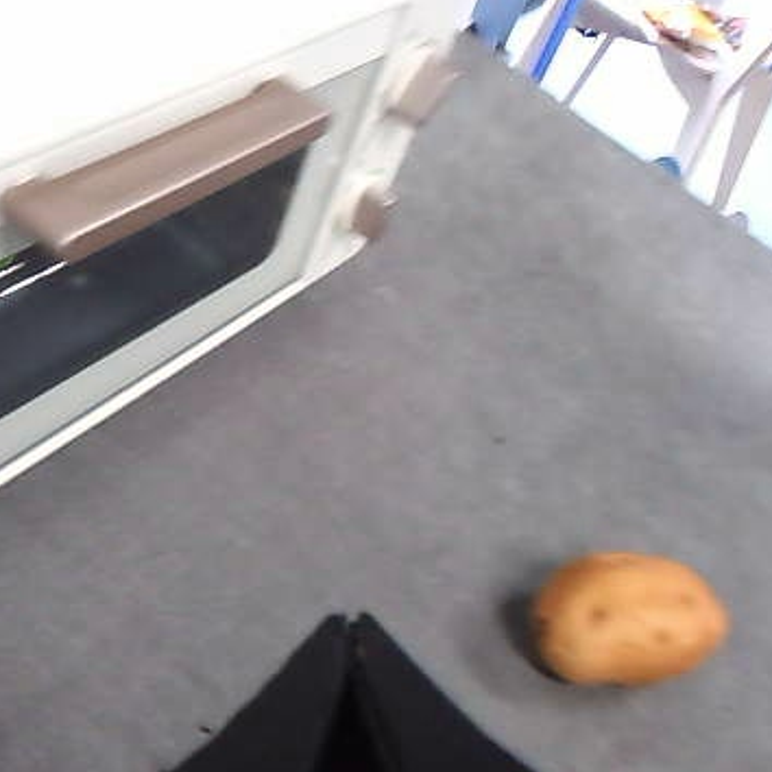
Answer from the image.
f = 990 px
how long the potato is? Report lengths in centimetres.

9.5 cm

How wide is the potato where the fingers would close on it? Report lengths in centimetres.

6.2 cm

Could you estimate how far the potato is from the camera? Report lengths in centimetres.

45.1 cm

